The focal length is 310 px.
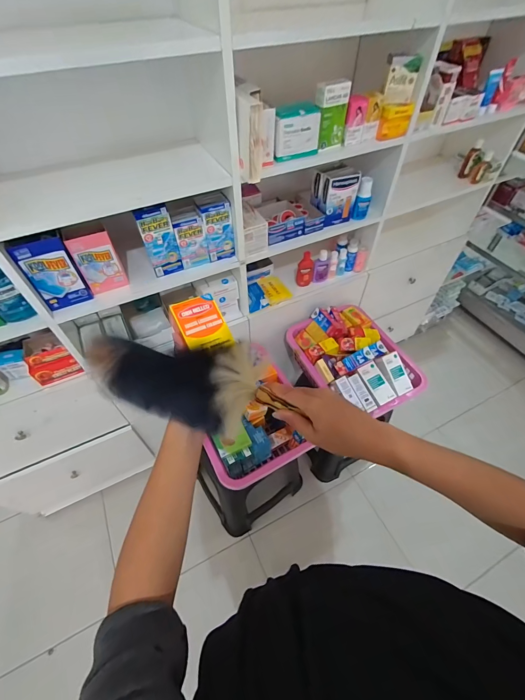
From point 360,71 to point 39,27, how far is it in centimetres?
75.4

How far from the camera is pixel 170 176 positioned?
72.9cm

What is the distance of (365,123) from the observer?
0.750 metres

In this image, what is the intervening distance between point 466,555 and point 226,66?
58.47 inches

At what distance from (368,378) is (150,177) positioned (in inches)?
31.01

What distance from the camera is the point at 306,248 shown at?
109.8 centimetres

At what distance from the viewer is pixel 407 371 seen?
3.304 feet

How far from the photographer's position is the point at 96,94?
675 mm

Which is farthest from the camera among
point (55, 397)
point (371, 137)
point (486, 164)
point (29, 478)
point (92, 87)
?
point (29, 478)

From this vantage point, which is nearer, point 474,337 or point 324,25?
point 324,25

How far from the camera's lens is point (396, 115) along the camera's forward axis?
2.509 feet

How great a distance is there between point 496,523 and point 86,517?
1.504 m

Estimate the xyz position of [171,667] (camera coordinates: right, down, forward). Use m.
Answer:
(-0.077, 0.270, 0.266)

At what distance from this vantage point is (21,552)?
1.205 m

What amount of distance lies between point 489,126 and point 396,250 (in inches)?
21.68

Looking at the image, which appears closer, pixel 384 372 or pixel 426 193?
pixel 384 372

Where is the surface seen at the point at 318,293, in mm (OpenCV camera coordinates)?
(202, -206, 1131)

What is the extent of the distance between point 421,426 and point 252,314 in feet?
3.434

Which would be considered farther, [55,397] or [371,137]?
[55,397]

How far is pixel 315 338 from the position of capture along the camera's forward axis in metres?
1.082

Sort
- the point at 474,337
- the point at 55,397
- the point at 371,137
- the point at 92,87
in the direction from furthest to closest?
the point at 474,337 → the point at 55,397 → the point at 371,137 → the point at 92,87

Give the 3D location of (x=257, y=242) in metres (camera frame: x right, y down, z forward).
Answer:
(-0.013, -0.290, 0.841)

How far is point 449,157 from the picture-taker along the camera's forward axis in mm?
1159
